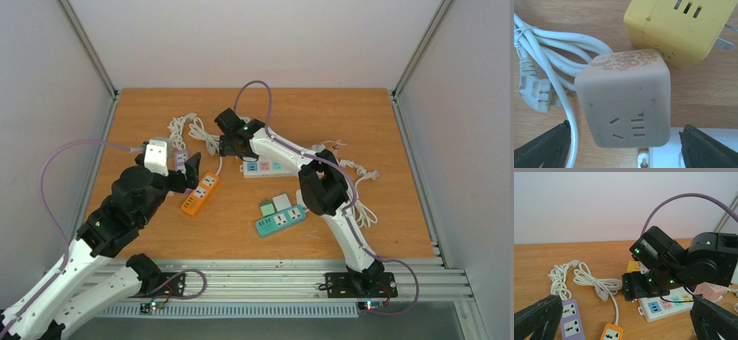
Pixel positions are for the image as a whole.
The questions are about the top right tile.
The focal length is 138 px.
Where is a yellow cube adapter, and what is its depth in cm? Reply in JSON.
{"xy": [682, 28], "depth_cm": 8.3}
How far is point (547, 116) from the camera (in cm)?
15.9
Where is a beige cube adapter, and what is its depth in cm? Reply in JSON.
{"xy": [624, 101], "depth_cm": 7.8}
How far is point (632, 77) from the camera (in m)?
0.073
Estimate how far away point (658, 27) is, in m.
0.085
